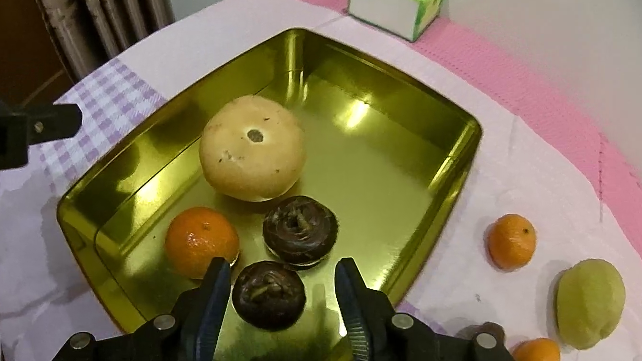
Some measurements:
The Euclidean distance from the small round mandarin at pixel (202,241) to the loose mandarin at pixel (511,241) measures 19.2 cm.
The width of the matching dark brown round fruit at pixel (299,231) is 4.0 cm.
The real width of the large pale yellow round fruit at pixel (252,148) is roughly 6.3 cm.
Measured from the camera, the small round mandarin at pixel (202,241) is 14.6 cm away.
